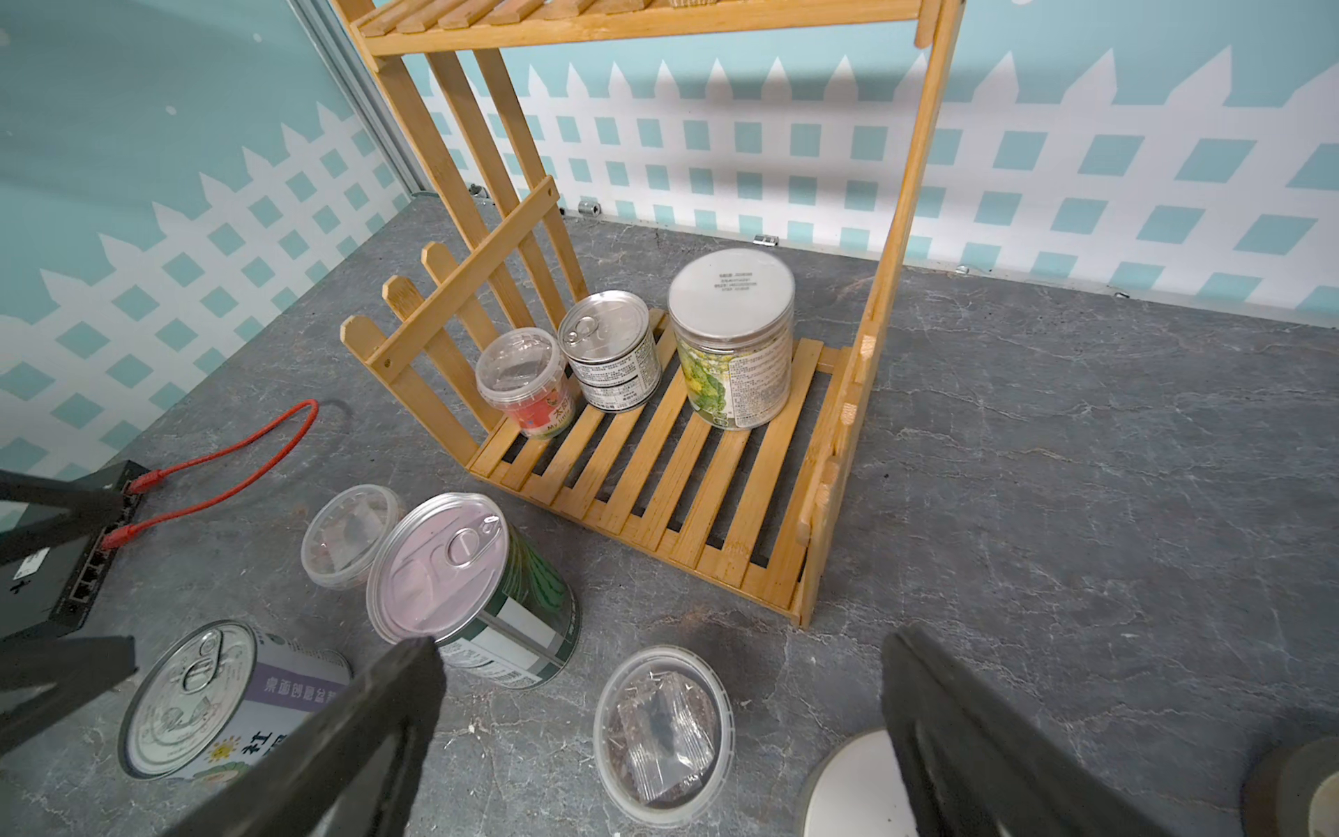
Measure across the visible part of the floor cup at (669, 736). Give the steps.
Physical span ~ 6.9 cm
Edge pixels: (592, 736), (734, 736)
Span in pixels = 734 - 592 = 142 px
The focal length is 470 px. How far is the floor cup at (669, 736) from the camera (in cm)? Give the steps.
Distance from the camera = focal length * physical span / span in pixels = 470 * 6.9 / 142 = 22.8 cm
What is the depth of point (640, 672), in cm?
25.0
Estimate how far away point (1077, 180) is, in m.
0.398
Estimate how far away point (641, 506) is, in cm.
36.2
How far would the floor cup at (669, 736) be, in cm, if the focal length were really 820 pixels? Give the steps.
Distance from the camera = focal length * physical span / span in pixels = 820 * 6.9 / 142 = 39.8 cm
